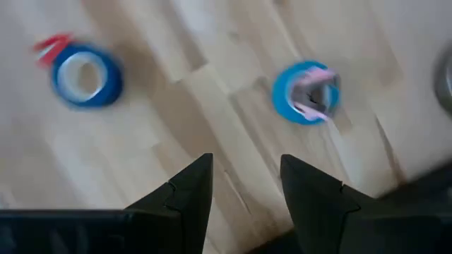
[request] After a horizontal flip of the picture, which one should I tell a viewer is the rightmost, the blue tape roll at (86, 75) or the teal roll at (306, 92)?
[reply] the blue tape roll
[request] Between the blue tape roll at (86, 75) and the teal roll at (306, 92), which would min() with key set to pixel x return, the blue tape roll at (86, 75) or the teal roll at (306, 92)?
[reply] the blue tape roll
